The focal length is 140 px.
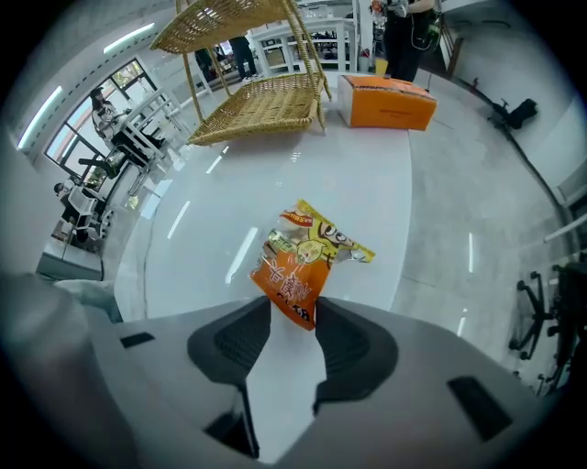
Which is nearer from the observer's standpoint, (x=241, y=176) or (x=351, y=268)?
(x=351, y=268)

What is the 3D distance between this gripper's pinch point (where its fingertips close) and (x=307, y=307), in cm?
2.0

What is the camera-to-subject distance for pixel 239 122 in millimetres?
224

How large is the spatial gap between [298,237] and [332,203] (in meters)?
0.068

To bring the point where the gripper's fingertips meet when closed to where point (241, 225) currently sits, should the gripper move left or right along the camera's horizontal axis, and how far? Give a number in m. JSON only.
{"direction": "left", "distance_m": 0.056}

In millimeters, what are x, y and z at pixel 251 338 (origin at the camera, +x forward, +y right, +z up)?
(75, -28, -70)

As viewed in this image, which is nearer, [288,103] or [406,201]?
[406,201]

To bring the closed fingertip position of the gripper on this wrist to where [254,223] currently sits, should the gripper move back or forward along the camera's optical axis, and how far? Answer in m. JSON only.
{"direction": "forward", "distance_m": 0.052}

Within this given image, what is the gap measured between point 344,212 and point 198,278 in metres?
0.190

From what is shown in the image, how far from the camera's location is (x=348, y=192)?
0.149 meters

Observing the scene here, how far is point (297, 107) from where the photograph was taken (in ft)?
0.672

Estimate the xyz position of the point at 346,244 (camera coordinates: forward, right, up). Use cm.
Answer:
(10.1, 4.0, -1.0)

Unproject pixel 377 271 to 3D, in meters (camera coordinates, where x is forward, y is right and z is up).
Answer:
(0.116, 0.078, -0.038)

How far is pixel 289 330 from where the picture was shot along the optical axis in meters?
0.113

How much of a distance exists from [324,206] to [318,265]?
7.5cm

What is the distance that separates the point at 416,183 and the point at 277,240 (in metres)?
0.870

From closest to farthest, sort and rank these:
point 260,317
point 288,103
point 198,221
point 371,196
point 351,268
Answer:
point 260,317, point 351,268, point 371,196, point 198,221, point 288,103

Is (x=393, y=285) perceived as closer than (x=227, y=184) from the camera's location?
Yes

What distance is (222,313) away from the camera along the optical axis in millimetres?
68

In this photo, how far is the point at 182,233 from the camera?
0.179 meters

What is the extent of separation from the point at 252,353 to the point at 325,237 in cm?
9.9

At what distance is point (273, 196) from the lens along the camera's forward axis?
16.7cm

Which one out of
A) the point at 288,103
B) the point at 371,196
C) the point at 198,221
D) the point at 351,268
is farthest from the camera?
the point at 288,103

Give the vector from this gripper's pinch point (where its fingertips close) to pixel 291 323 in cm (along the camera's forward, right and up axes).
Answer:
(0.9, 0.4, -3.4)

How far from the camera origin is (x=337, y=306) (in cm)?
8.1

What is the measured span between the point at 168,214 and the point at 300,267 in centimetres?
26.7

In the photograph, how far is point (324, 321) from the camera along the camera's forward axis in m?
0.086
